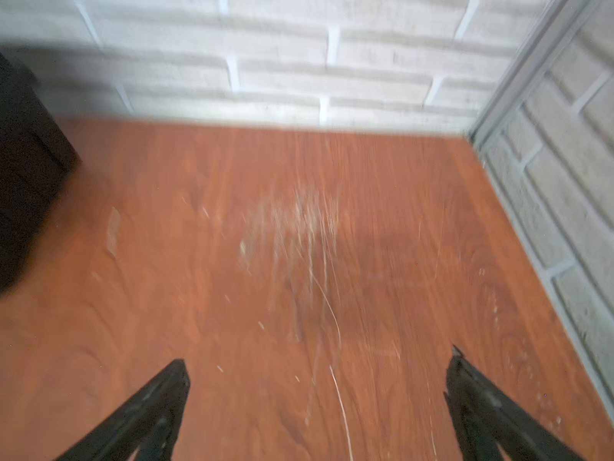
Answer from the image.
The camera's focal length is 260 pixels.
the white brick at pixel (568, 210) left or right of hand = Right
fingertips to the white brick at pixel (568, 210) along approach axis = 230 mm
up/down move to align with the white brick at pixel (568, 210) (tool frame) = Down: 34 mm
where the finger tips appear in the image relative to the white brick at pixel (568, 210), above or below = Below
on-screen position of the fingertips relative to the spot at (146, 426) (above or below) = Above
